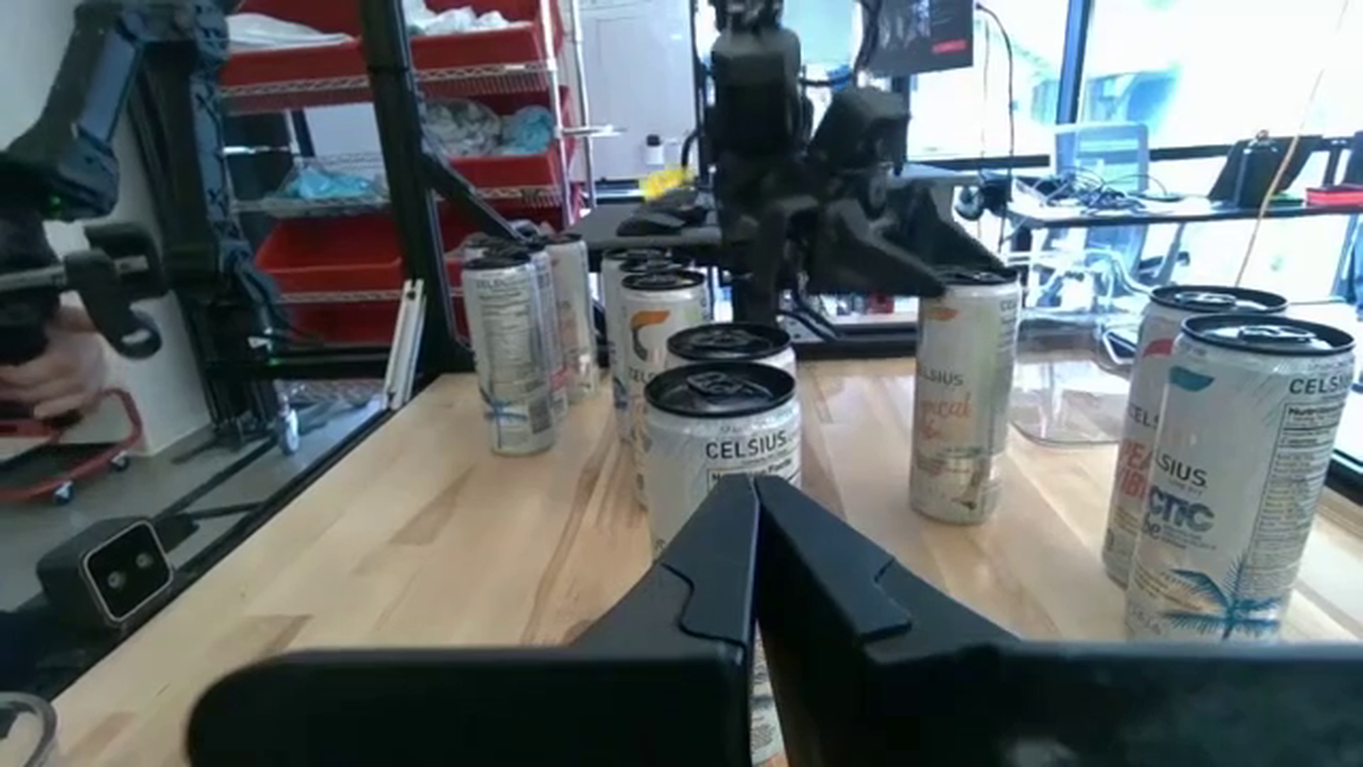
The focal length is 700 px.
Quick one: is the soda can near (x=967, y=320) under 3cm wide?
Answer:
no
Estimate depth: the soda can near (x=967, y=320).
Answer:
The range from the camera to the soda can near (x=967, y=320) is 38.5cm.
For this image, determine the depth of the pull-tab lid near (x=716, y=390).
Answer:
Relative to the camera, the pull-tab lid near (x=716, y=390) sits at a depth of 22.8cm.
